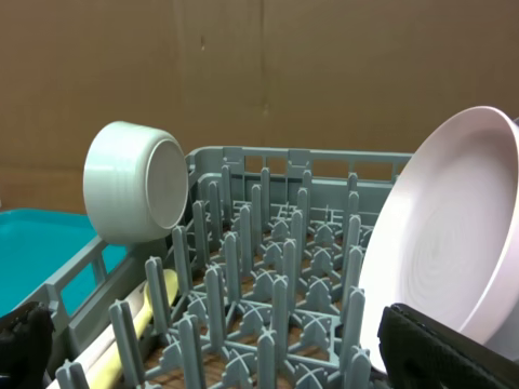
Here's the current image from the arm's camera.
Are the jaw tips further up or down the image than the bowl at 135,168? down
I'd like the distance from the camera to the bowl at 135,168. 28.1 centimetres
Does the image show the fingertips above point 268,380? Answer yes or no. yes
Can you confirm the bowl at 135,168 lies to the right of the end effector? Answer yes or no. no
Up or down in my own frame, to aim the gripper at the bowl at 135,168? down
